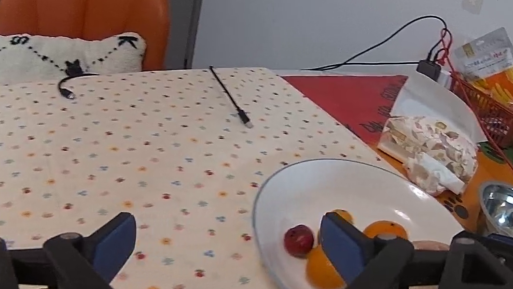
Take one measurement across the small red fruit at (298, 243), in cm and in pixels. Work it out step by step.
Physical size ≈ 2.6 cm
Opposite edges: (298, 224), (298, 258)
Size in pixels = 258 − 224 = 34 px
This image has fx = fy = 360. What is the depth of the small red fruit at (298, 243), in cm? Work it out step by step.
Depth = focal length × physical size ÷ size in pixels = 360 × 2.6 ÷ 34 = 27.5 cm
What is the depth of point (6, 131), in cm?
34.4
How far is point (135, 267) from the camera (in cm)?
23.9
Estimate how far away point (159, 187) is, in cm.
32.0
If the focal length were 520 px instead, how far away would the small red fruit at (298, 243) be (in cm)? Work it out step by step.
Depth = focal length × physical size ÷ size in pixels = 520 × 2.6 ÷ 34 = 39.8 cm
